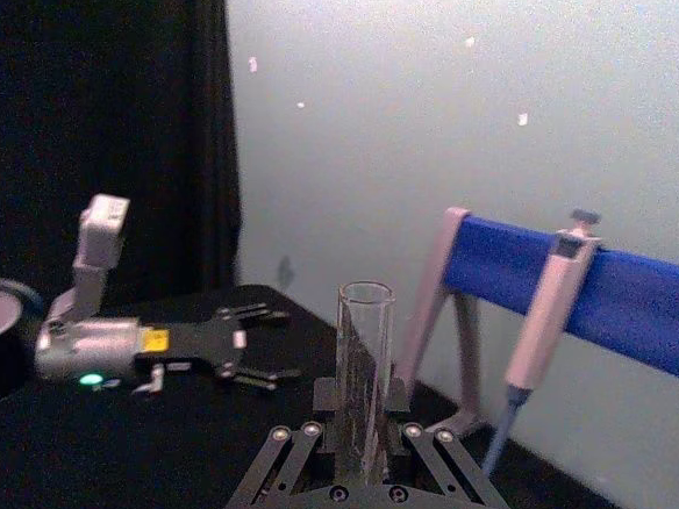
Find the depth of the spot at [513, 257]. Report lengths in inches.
15 inches
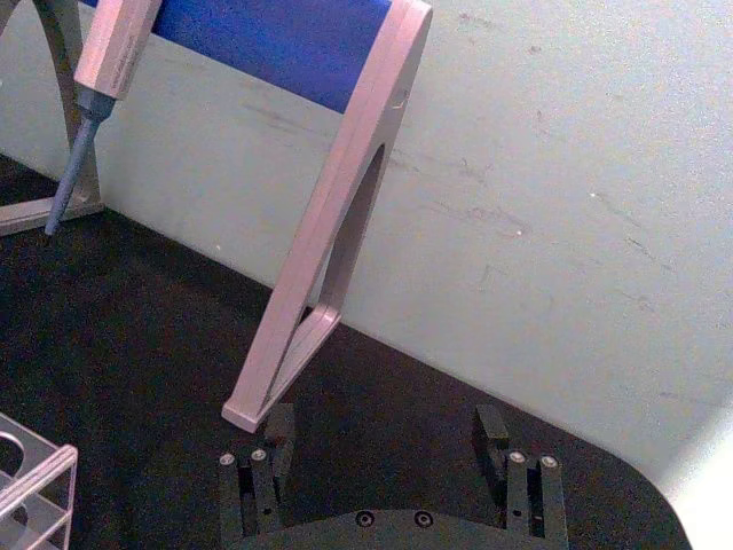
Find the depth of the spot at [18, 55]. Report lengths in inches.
18 inches
